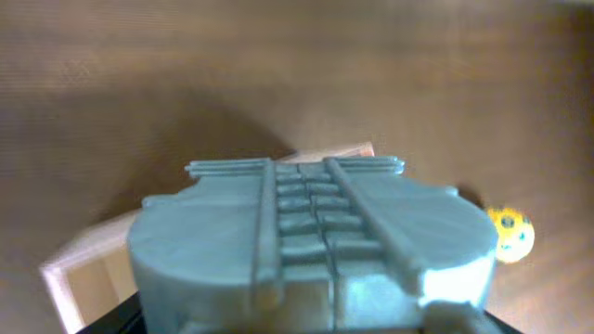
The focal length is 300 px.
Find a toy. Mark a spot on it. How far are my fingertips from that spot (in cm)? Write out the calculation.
Where the fingertips would meet: at (295, 274), depth ~ 9.5 cm
Toy: at (512, 223), depth ~ 36.2 cm
Forward = object depth - fingertip depth = 36.2 - 9.5 = 26.7 cm
Right of the fingertips ~ 26.1 cm
Down from the fingertips ~ 3.4 cm
Distance = sqrt(forward**2 + right**2 + down**2) = sqrt(26.7**2 + 26.1**2 + 3.4**2) = 37.5 cm
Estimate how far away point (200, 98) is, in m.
0.257
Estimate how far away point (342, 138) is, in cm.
32.1
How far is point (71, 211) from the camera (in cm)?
21.3
